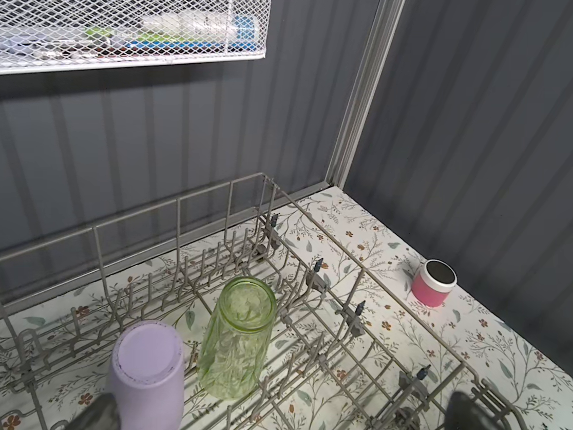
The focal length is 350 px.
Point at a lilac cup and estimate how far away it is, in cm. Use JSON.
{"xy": [149, 350], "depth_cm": 30.5}
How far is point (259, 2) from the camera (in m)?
0.389
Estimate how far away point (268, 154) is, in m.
0.718
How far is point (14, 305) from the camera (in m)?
0.491
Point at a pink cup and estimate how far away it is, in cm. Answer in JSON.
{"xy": [433, 284], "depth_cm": 61.3}
